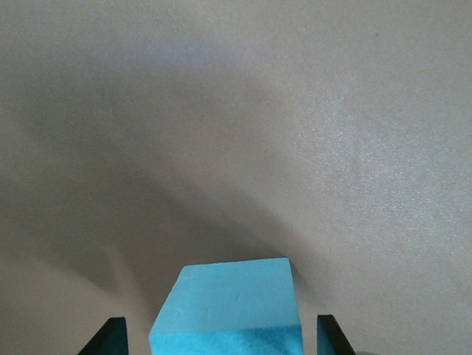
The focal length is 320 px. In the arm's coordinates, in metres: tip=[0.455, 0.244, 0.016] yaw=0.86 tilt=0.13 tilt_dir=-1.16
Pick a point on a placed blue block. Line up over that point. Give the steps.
Placed blue block: pixel (226, 334)
Where the gripper would land: (222, 320)
Error right in the image ≈ 0.006 m
Error up in the image ≈ 0.020 m, after correcting for the viewing angle (in raw pixels, the point is below the landing spot)
Image right, in the arm's axes = (cos(yaw), sin(yaw)) = (cos(0.86), sin(0.86)) = (0.652, 0.758)
Image up, in the arm's axes = (-sin(yaw), cos(yaw)) = (-0.758, 0.652)
Move = error right × image right + error up × image up = 0.006 × (0.652, 0.758) + 0.020 × (-0.758, 0.652) = (-0.011, 0.018) m
Goal = tip + move = (0.455, 0.244) + (-0.011, 0.018) = (0.444, 0.262) m
Length of the move = √((-0.011)² + 0.018²) = 0.021 m
Lined up already (within 0.02 m)? 0.021 ≥ 0.02, so no
